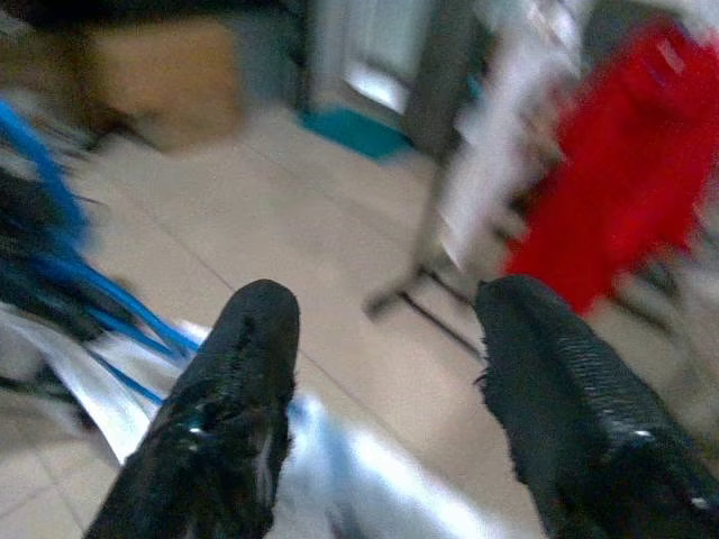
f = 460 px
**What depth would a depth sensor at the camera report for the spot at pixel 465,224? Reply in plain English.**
The spot at pixel 465,224 is at a depth of 0.956 m.

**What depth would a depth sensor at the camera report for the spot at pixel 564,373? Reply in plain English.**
The spot at pixel 564,373 is at a depth of 0.066 m.

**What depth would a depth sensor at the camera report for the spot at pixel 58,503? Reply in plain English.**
The spot at pixel 58,503 is at a depth of 0.837 m.

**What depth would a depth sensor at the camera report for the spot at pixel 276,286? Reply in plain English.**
The spot at pixel 276,286 is at a depth of 0.097 m.

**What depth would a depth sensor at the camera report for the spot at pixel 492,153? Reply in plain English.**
The spot at pixel 492,153 is at a depth of 0.883 m.

